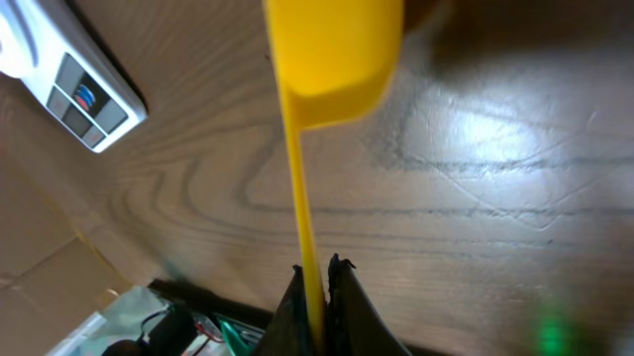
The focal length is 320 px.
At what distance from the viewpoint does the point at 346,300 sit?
2.78 inches

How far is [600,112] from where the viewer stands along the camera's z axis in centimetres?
9.4

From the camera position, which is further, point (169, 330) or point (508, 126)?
point (169, 330)

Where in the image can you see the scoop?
[332,49]

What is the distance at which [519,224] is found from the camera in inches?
5.10

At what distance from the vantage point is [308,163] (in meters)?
0.18

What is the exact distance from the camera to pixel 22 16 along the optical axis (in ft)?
0.71

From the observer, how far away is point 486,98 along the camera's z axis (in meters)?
0.11

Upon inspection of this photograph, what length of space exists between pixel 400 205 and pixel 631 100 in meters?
0.09

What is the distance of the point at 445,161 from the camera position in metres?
0.13

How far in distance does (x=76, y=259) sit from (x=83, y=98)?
849mm

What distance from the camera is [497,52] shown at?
9.9 centimetres

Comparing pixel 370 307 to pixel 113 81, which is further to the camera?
pixel 113 81

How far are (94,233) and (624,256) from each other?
91.7 cm

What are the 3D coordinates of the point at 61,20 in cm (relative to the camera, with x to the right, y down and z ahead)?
(-16.5, -10.2, 20.8)

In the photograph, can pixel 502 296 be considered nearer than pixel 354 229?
Yes

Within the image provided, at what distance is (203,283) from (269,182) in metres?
0.32

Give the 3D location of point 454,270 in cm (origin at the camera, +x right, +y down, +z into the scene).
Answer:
(7.3, 4.9, 16.6)
